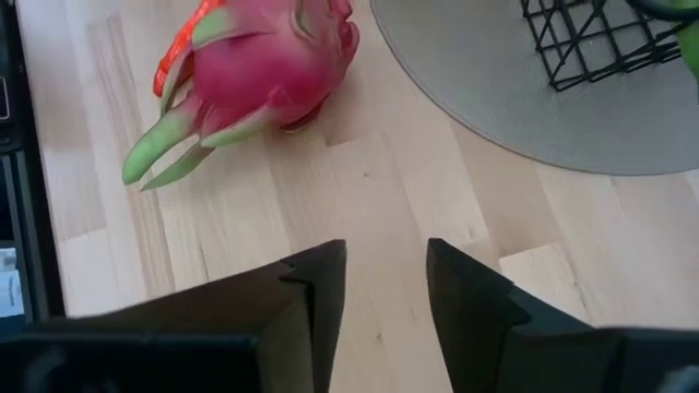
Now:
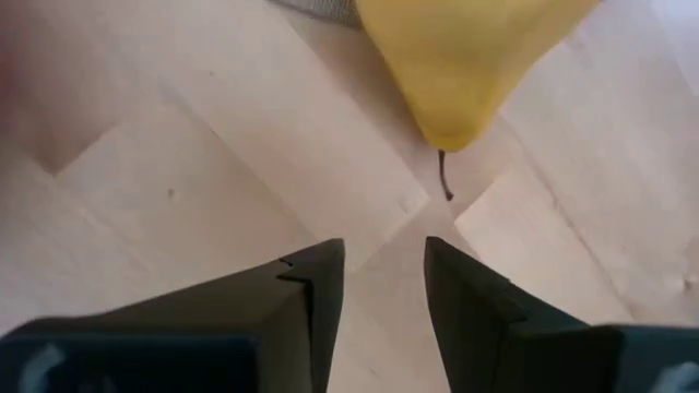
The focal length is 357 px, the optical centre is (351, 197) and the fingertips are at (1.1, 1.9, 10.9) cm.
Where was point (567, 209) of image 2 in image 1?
[583, 291]
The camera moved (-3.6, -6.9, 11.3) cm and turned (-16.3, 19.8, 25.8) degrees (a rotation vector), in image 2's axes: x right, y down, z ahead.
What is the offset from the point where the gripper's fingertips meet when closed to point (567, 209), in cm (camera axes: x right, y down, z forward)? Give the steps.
In image 1: (583, 291)
Lens distortion: small
With the camera's turn undone = (583, 291) rotated by (16.3, -19.8, -25.8) degrees = (432, 115)
Shift in x = 432 - 567 = -135 px
Pixels from centre = 432 - 351 = 81 px
Depth = (focal length * move right - pixels from centre * move ahead) / shift = (357 * (-3.6) - 81 * 11.3) / (-135) = (-1285.2 - 915.3) / (-135) = -2200.5 / (-135) = 16.3 cm
Right of the camera = (x - centre x) * depth / focal length = (567 - 351) * 16.3 / 357 = 9.9 cm
Down from the camera = (y - centre y) * depth / focal length = (209 - 197) * 16.3 / 357 = 0.5 cm
From the fingertips = (right, down, depth) - fingertips = (9.9, 0.5, 16.3) - (1.1, 1.9, 10.9) = (8.8, -1.4, 5.4) cm
Would the fingertips close on that exact spot? no
